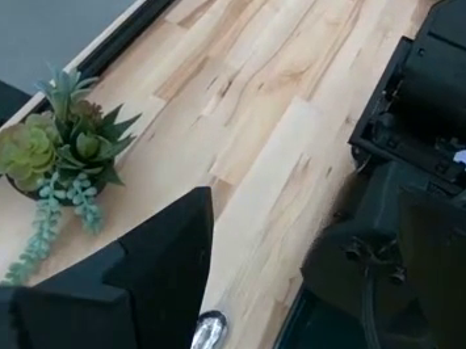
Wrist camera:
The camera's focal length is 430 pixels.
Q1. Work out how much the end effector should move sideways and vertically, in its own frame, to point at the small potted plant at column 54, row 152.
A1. Left: 20.5 cm; down: 9.8 cm

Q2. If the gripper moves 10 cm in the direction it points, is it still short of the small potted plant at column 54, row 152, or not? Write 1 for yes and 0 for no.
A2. 1

